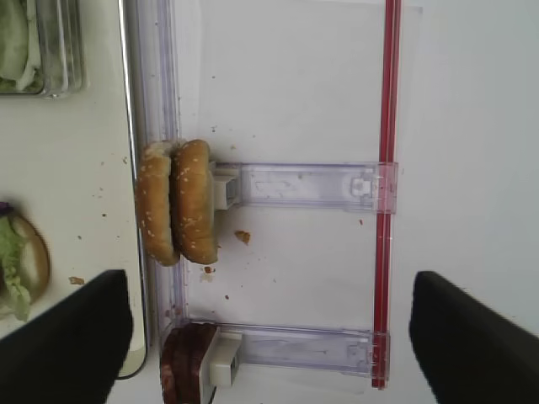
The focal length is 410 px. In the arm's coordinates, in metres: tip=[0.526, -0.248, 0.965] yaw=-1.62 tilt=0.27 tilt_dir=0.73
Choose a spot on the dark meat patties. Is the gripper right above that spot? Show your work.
Dark meat patties: at (188, 365)
Going straight down, the gripper lands at: (319, 184)
Offset right in the picture ≈ -0.084 m
Offset up in the picture ≈ -0.125 m
Picture right, in the arm's axes = (cos(yaw), sin(yaw)) = (cos(-1.62), sin(-1.62)) = (-0.049, -0.999)
Picture up, in the arm's axes = (-sin(yaw), cos(yaw)) = (0.999, -0.049)
Move = offset right · picture right + offset up · picture up = -0.084 · (-0.049, -0.999) + (-0.125) · (0.999, -0.049) = (-0.121, 0.090) m
New position = tip + move = (0.526, -0.248) + (-0.121, 0.090) = (0.405, -0.158) m
Distance to move = √((-0.121)² + 0.090²) = 0.151 m
Lined up (within 0.02 m)? 0.151 ≥ 0.02, so no
